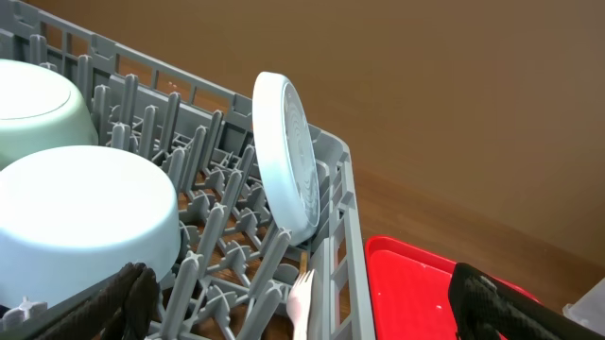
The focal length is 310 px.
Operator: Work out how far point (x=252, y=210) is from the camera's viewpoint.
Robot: Its depth is about 37.3 centimeters.
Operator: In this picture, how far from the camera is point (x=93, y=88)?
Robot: Estimated at 40.2 centimeters.
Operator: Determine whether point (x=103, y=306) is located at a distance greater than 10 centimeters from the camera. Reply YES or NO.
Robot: NO.
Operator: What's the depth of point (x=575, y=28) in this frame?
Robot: Estimated at 48.8 centimeters.
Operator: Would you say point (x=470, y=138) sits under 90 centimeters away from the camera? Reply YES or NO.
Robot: YES.
